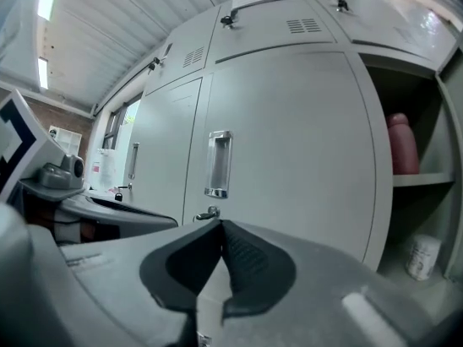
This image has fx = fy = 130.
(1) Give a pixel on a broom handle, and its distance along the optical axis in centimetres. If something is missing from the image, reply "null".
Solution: null
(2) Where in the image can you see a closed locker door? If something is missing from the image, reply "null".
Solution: 290,142
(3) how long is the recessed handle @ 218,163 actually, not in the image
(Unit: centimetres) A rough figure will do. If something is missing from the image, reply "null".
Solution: around 11 centimeters
